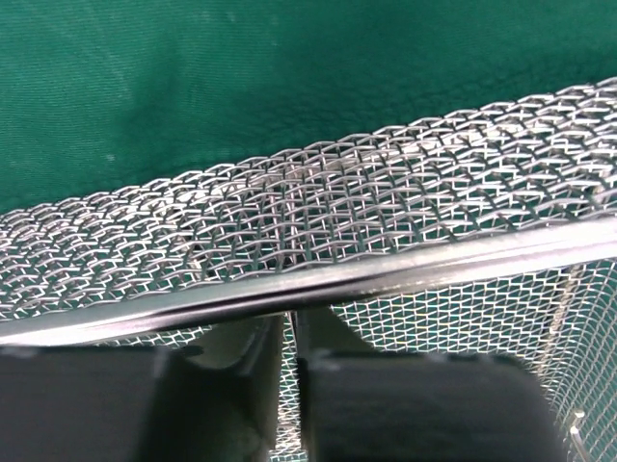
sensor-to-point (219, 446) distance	5.0 centimeters
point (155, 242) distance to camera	9.2 centimeters
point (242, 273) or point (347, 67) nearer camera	point (242, 273)
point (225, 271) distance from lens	7.7 centimeters
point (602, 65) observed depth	10.5 centimeters
